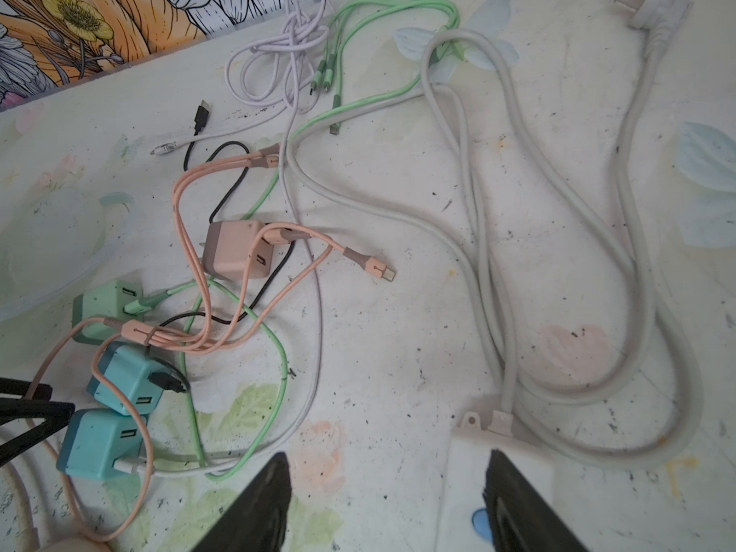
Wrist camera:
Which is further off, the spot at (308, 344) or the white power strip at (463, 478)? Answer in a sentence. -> Between the spot at (308, 344) and the white power strip at (463, 478), the one lying at greater depth is the spot at (308, 344).
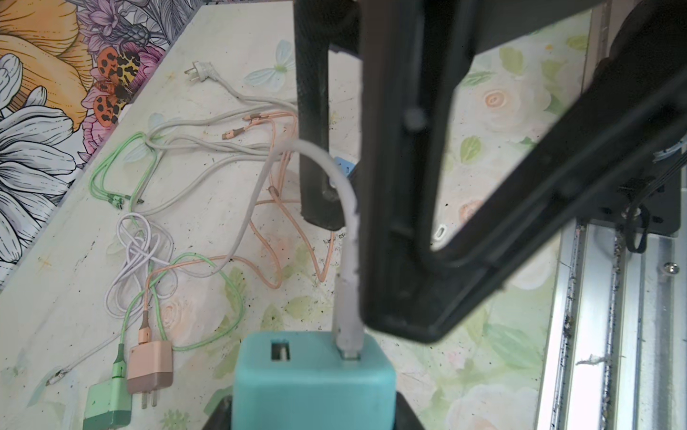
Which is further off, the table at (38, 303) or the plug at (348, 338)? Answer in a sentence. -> Between the table at (38, 303) and the plug at (348, 338), the one lying at greater depth is the table.
